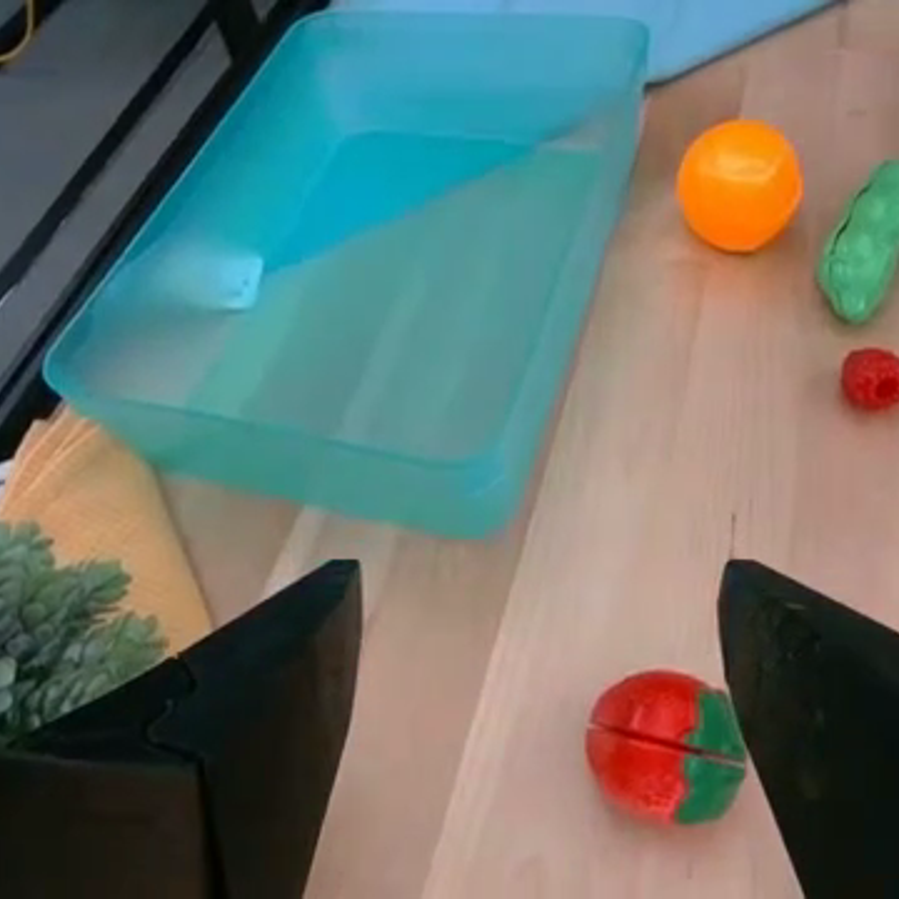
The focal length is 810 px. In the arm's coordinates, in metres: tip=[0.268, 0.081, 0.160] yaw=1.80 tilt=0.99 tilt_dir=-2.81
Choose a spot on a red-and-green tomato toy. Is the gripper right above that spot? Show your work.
Red-and-green tomato toy: at (668, 752)
Spot straight below the gripper: (597, 850)
Offset right in the picture ~ 0.023 m
Offset up in the picture ~ 0.018 m
Picture right, in the arm's axes = (cos(yaw), sin(yaw)) = (cos(1.80), sin(1.80)) = (-0.227, 0.974)
Picture up, in the arm's axes = (-sin(yaw), cos(yaw)) = (-0.974, -0.227)
Move = offset right * picture right + offset up * picture up = 0.023 * (-0.227, 0.974) + 0.018 * (-0.974, -0.227) = (-0.023, 0.018) m
New position = tip + move = (0.268, 0.081) + (-0.023, 0.018) = (0.245, 0.099) m
Length of the move = sqrt((-0.023)**2 + 0.018**2) = 0.029 m
Lined up (within 0.02 m)? 0.029 >= 0.02, so no
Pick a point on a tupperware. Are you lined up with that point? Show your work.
Tupperware: at (318, 340)
Spot straight below the gripper: (597, 850)
Offset right in the picture ~ -0.110 m
Offset up in the picture ~ 0.224 m
Picture right, in the arm's axes = (cos(yaw), sin(yaw)) = (cos(1.80), sin(1.80)) = (-0.227, 0.974)
Picture up, in the arm's axes = (-sin(yaw), cos(yaw)) = (-0.974, -0.227)
Move = offset right * picture right + offset up * picture up = -0.110 * (-0.227, 0.974) + 0.224 * (-0.974, -0.227) = (-0.193, -0.158) m
New position = tip + move = (0.268, 0.081) + (-0.193, -0.158) = (0.075, -0.077) m
Length of the move = sqrt((-0.193)**2 + (-0.158)**2) = 0.249 m
Lined up (within 0.02 m)? 0.249 >= 0.02, so no
